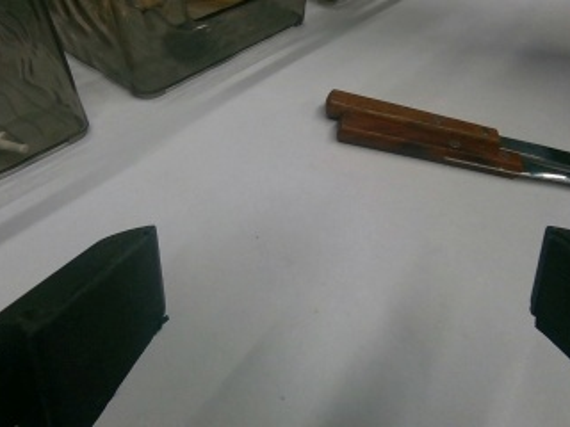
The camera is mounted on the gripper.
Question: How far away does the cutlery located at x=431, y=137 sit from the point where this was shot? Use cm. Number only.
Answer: 19.9

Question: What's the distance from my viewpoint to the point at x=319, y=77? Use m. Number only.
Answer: 0.244

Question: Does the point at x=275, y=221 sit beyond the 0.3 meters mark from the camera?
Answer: no

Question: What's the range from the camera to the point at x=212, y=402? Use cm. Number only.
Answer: 12.0

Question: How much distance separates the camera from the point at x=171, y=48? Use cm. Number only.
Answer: 20.7

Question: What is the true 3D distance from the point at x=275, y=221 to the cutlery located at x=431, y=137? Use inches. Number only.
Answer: 3.8

